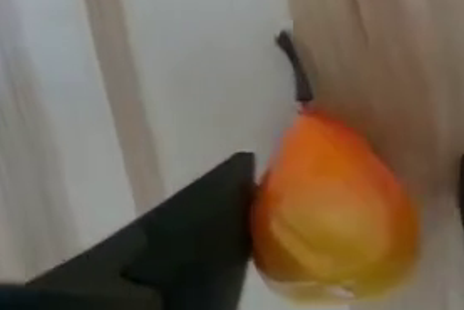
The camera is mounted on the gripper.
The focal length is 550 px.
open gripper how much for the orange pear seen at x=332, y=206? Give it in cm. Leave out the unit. 3.0
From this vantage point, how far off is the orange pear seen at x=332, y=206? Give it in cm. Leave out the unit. 9.0
